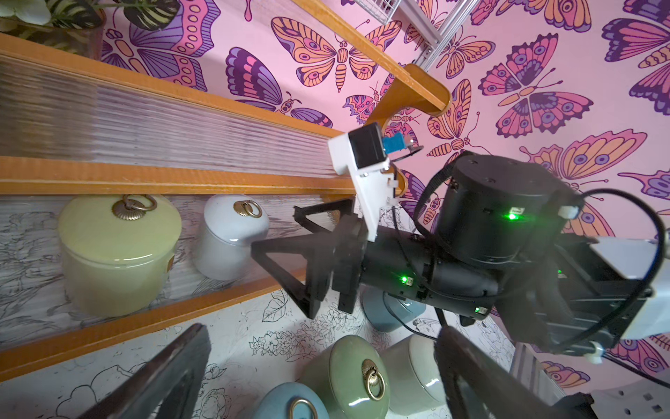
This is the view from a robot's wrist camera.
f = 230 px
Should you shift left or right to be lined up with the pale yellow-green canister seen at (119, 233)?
I'm going with left.

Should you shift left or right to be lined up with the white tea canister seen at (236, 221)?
I'm going with left.

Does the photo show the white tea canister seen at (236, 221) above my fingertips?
Yes.

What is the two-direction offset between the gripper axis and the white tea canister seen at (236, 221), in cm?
Move 9.5 centimetres to the left and 4.1 centimetres down.

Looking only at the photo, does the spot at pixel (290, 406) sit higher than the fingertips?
No.

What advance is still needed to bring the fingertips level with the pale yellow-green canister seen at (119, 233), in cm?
About 8.8 centimetres along the axis.

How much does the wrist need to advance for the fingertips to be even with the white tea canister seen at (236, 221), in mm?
Roughly 156 millimetres.

